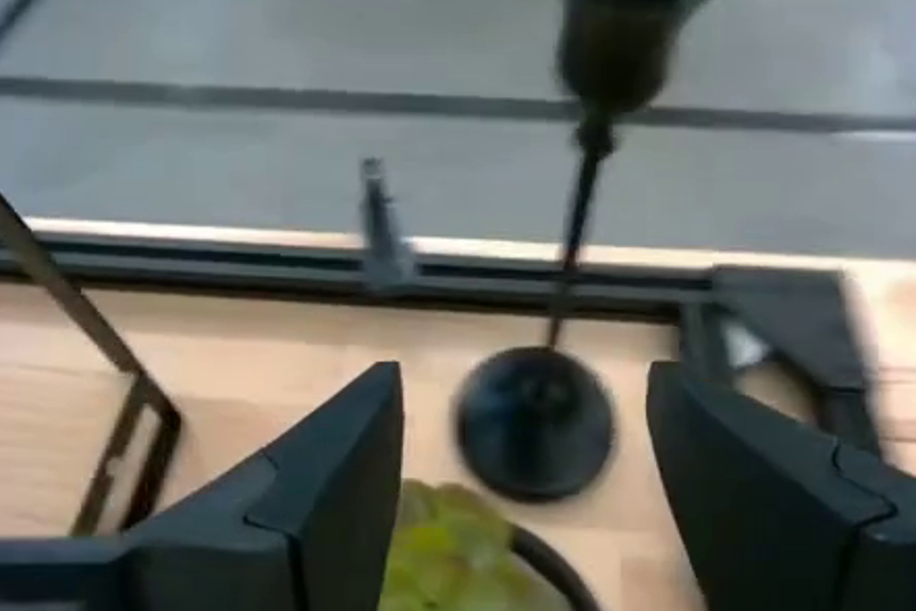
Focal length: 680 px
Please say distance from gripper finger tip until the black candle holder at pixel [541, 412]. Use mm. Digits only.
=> 172
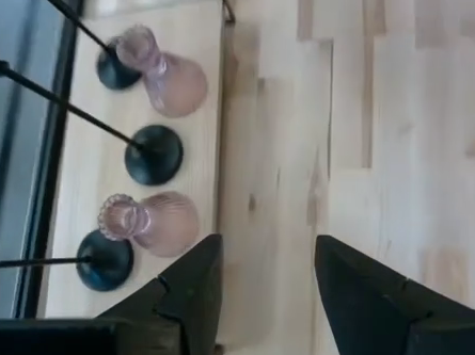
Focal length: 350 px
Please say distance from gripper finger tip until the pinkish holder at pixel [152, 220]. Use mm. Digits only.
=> 232
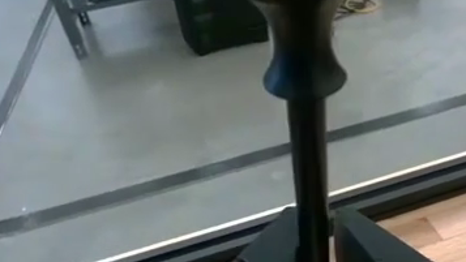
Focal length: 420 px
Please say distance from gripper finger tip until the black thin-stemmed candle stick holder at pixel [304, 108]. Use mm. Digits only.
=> 44
